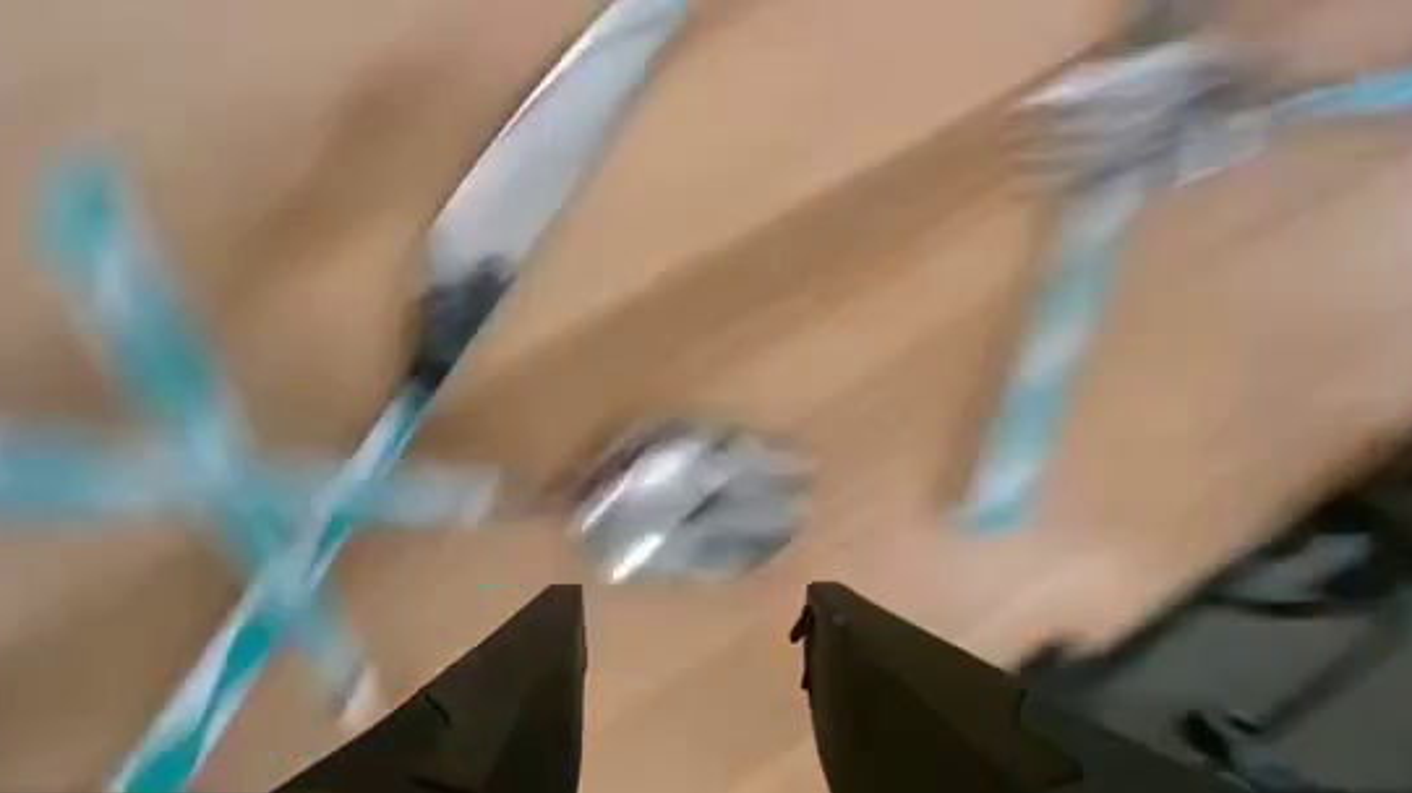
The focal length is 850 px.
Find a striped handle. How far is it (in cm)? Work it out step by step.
Location: (1100, 212)
Edge pixels: (987, 533), (1113, 176)
Size in pixels = √((1113 − 987)² + (533 − 176)²) = 379 px
True size ≈ 9.9 cm
Distance from the camera = focal length × true size / size in pixels = 850 × 9.9 / 379 = 22.2 cm
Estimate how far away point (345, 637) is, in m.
0.176
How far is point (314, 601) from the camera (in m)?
0.171
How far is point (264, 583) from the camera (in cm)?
16.6
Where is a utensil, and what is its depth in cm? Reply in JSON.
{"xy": [525, 178], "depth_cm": 16.0}
